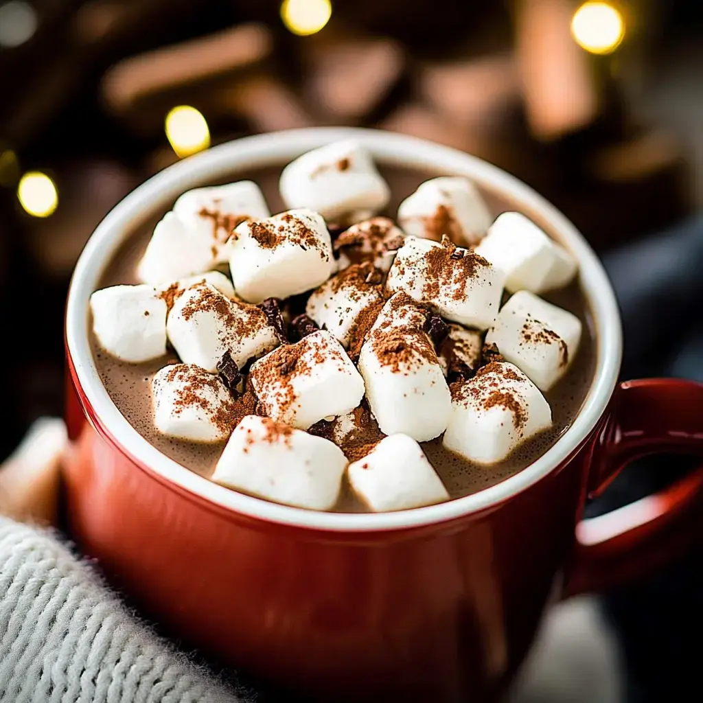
- Looking at this photo, what's the depth of the marshmallow at <281, 464>? Answer in inches.
- around 8.2 inches
- Estimate how far from the lens the white mug rim is. Answer in inches.
- around 10.0 inches
- Depth to the spot at <103, 325>, please. Answer in inches.
- around 8.8 inches
- distance camera the spot at <49, 596>
Answer in inches.
- around 8.9 inches
- Depth reading at the spot at <314, 296>? Answer in inches.
- around 9.0 inches
- What's the distance between the marshmallow at <281, 464> and the white mug rim at <281, 152>? Answer in inches.
- around 2.7 inches
